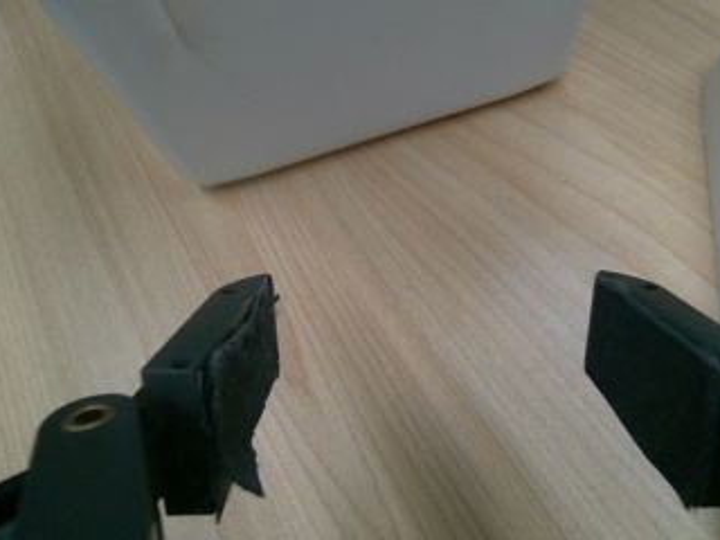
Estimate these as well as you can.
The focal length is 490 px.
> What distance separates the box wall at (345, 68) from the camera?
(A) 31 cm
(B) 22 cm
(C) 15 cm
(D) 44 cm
C
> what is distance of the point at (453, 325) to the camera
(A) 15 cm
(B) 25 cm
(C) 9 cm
A
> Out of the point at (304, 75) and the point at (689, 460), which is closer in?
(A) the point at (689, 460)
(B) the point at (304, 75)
A
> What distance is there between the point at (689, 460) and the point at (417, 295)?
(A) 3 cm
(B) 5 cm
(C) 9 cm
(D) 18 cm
C
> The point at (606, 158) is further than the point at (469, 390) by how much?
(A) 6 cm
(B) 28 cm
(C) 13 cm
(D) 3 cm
D
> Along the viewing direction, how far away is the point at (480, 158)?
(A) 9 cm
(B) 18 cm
B
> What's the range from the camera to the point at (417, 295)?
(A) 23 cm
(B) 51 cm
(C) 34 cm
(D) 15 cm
D
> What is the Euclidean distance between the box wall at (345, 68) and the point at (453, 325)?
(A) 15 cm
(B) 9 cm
B
